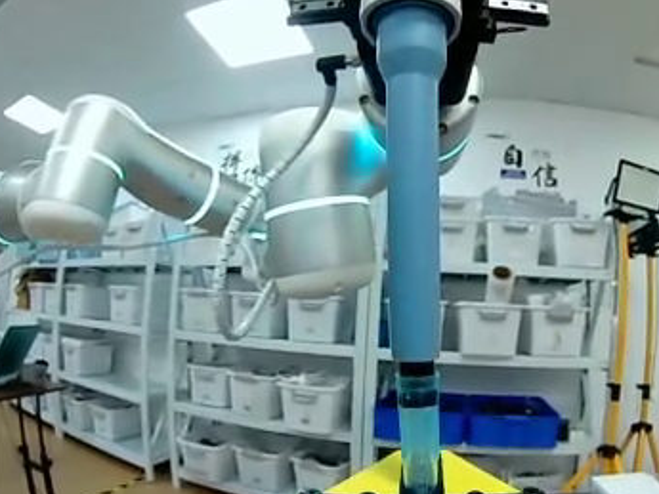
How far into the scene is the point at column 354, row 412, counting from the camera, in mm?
1772 mm
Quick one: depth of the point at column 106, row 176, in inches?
18 in
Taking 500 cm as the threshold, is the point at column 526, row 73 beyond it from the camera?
No
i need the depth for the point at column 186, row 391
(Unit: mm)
2440 mm
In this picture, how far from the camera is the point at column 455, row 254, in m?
1.87 m
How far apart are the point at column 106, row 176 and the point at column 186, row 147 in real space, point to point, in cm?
303 cm
